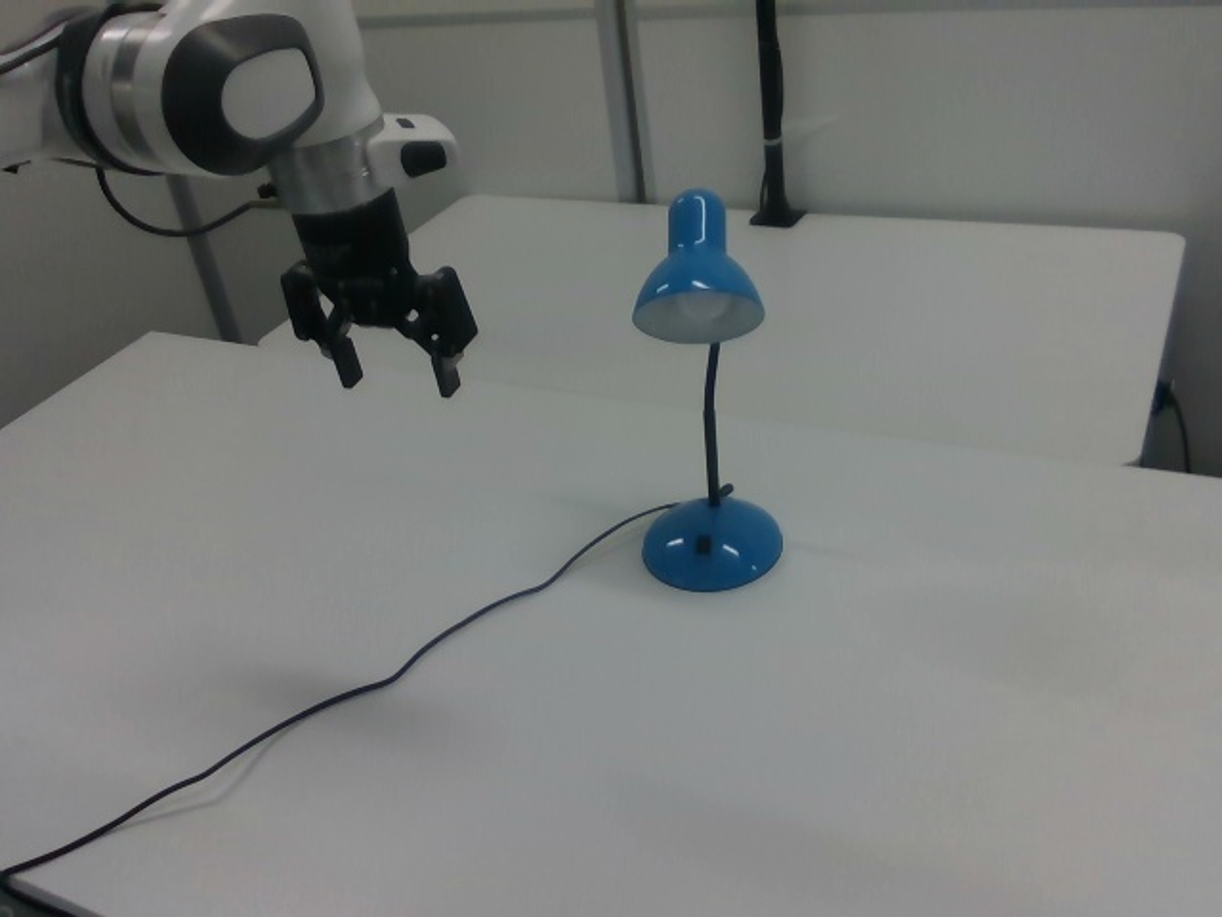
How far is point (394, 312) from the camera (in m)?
0.857
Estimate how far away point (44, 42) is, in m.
0.708
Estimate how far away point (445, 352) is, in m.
0.875
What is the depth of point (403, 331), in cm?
86.4
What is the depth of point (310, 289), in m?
0.891
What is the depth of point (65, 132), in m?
0.717
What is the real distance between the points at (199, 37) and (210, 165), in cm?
7.2
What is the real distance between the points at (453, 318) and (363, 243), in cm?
8.4
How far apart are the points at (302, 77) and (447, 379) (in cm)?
25.8
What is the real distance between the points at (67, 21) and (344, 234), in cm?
21.0
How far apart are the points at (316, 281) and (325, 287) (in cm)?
1.4
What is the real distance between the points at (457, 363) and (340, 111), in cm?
21.1
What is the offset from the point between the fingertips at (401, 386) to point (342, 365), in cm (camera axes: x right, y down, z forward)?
-4.7, -1.7, -0.2
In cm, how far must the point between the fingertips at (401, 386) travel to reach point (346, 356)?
5.1
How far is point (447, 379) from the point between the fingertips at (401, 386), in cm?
5.3
